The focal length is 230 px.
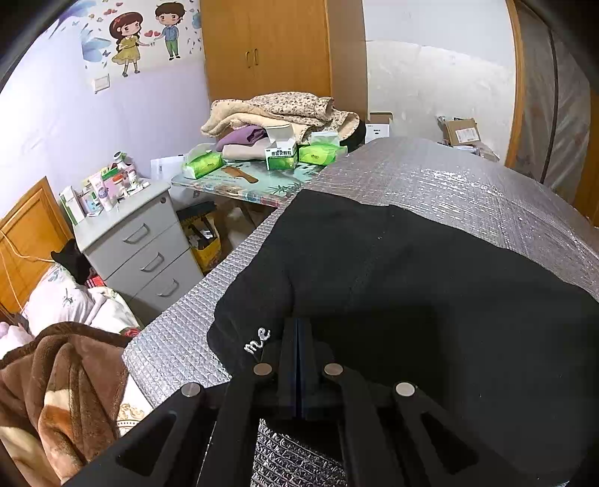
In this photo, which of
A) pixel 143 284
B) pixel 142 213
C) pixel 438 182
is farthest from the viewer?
pixel 143 284

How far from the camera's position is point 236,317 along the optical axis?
4.40 inches

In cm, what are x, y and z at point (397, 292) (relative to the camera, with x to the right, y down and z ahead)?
(5.8, 1.7, 12.2)

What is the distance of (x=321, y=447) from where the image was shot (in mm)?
82

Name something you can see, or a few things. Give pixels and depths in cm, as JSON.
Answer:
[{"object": "black garment", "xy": [430, 299], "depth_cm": 11.7}]

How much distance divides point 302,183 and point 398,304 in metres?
0.518

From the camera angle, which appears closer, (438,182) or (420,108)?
(438,182)

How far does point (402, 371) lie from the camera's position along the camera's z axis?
0.310 ft

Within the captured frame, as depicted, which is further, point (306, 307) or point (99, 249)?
point (99, 249)

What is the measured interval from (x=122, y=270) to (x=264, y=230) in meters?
0.737

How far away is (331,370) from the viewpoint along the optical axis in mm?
73

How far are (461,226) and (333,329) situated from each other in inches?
7.50

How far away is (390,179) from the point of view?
0.282m

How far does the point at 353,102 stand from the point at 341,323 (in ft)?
4.260

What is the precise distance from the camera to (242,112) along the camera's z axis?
28.03 inches

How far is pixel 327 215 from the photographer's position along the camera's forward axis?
0.541ft

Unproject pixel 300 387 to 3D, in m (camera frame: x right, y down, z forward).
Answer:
(0.001, 0.043, 0.071)

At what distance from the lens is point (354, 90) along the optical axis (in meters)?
0.960
